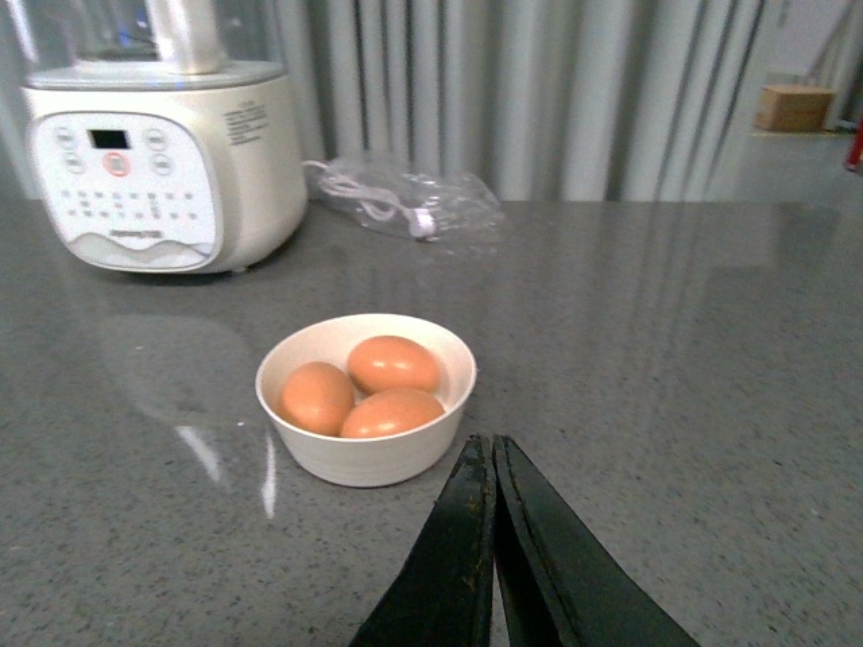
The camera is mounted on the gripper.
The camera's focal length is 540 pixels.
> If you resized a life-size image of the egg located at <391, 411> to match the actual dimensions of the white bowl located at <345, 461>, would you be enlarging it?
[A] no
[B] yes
[B]
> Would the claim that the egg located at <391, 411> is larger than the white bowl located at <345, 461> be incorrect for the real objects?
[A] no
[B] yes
[B]
